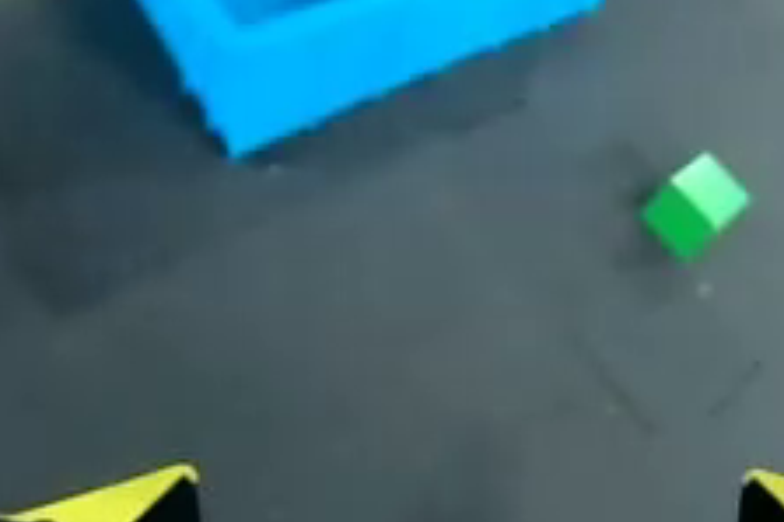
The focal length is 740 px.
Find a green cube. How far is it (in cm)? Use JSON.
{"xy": [698, 201], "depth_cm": 30.1}
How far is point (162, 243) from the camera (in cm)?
25.7
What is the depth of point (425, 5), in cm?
28.2
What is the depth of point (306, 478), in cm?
22.8
